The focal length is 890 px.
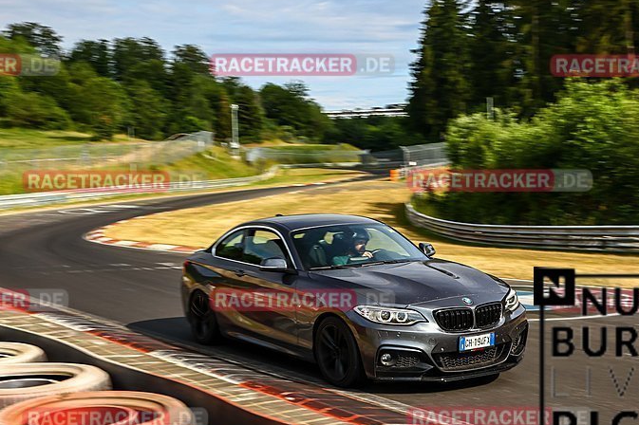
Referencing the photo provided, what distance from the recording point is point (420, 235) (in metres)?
31.1

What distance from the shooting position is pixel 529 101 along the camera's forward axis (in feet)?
243

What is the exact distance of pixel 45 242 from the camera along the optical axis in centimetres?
2522

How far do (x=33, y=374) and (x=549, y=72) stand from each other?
7155cm

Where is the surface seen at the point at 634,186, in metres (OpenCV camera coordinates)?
(9.57, -0.79, 27.32)

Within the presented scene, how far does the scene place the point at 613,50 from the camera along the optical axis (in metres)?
58.6

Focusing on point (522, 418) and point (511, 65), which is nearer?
point (522, 418)

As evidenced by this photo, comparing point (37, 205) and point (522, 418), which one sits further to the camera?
point (37, 205)

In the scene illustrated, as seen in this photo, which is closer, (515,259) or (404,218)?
(515,259)

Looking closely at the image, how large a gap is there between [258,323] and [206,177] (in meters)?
63.8

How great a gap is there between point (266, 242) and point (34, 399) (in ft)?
13.1

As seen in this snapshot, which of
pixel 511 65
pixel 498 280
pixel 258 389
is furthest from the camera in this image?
pixel 511 65

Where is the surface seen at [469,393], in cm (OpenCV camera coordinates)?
(133, 161, 798)

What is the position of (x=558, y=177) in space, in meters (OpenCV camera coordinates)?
(7.78, -1.13, 29.24)

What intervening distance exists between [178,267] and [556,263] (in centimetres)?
952

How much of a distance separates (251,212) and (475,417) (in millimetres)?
34497

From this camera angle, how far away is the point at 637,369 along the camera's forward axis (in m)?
8.65

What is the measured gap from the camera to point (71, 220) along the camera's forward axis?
114 feet

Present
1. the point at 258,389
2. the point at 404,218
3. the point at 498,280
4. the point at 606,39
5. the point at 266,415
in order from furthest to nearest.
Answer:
the point at 606,39 → the point at 404,218 → the point at 498,280 → the point at 258,389 → the point at 266,415

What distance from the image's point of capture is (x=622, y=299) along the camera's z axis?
14358mm

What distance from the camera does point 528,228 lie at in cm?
2626

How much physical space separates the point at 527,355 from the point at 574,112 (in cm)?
2109

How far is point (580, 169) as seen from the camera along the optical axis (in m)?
28.6
